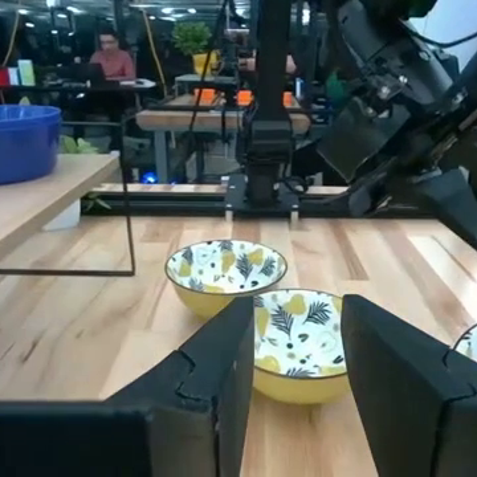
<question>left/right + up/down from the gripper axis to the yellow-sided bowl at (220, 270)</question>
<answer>left by 5.9 cm, down by 14.0 cm</answer>
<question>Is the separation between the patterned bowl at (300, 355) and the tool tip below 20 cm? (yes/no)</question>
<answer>no</answer>
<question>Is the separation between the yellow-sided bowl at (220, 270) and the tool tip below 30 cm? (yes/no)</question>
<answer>no</answer>
